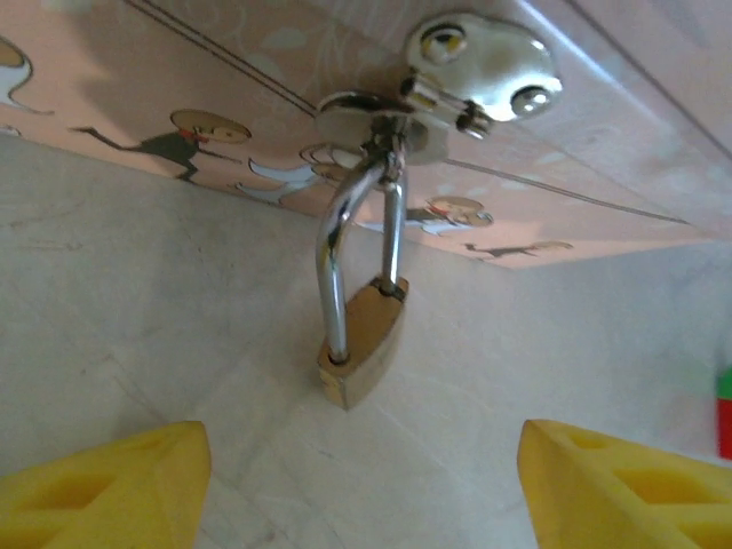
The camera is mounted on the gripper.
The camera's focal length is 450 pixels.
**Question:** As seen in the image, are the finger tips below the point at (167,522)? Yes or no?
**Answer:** No.

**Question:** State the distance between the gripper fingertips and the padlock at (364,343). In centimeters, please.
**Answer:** It's 2.2 centimeters.

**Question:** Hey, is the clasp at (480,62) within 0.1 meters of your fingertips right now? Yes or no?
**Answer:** yes

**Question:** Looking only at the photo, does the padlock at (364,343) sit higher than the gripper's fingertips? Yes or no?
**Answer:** Yes.

